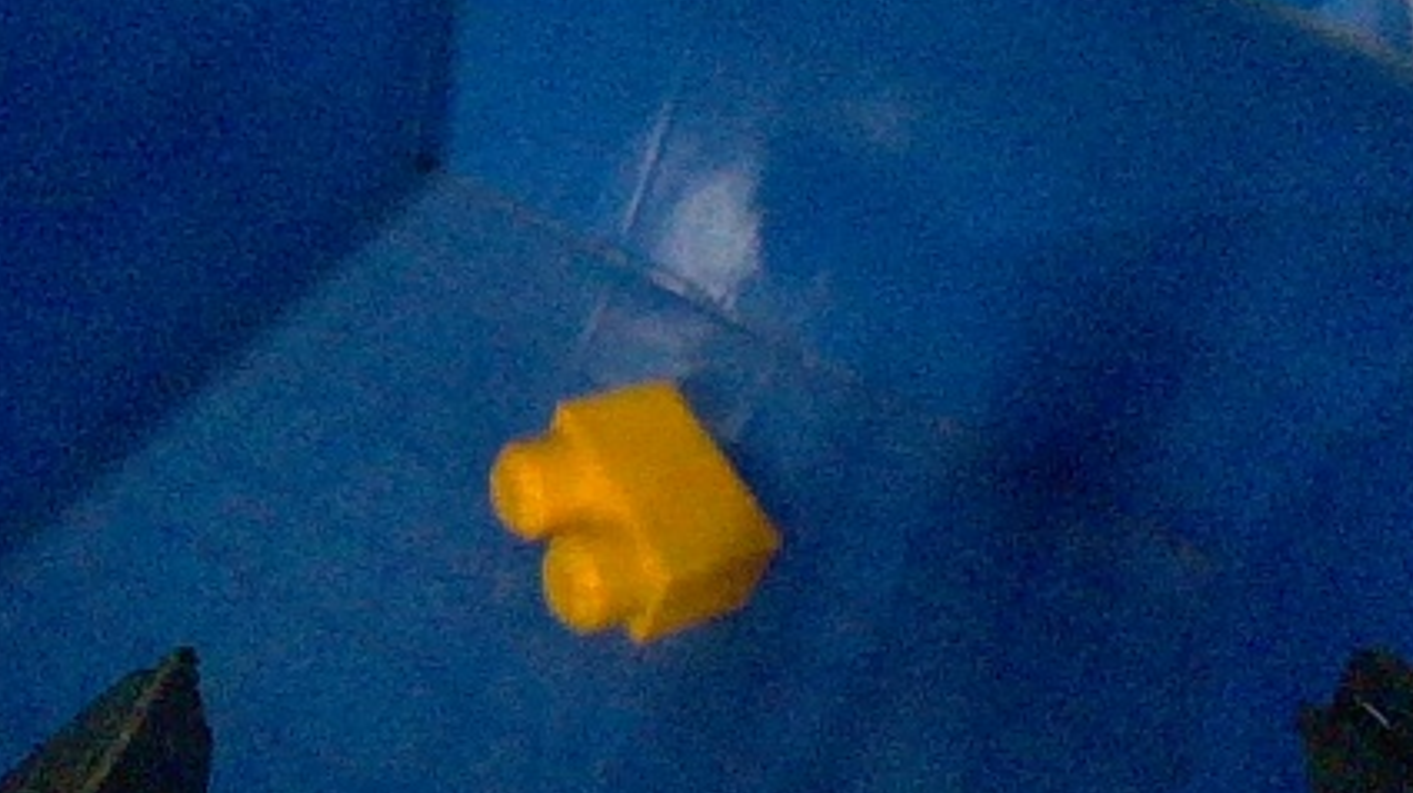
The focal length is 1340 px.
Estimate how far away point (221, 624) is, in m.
0.332
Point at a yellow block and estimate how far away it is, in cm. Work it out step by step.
Position in the image: (638, 518)
Opposite edges: (567, 401), (694, 624)
Apparent size = √((694 - 567)² + (624 - 401)²) = 257 px
Real size ≈ 7.0 cm
Distance = focal length × real size / apparent size = 1340 × 7.0 / 257 = 36.5 cm
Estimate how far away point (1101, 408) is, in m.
0.423
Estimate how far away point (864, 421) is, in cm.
44.0
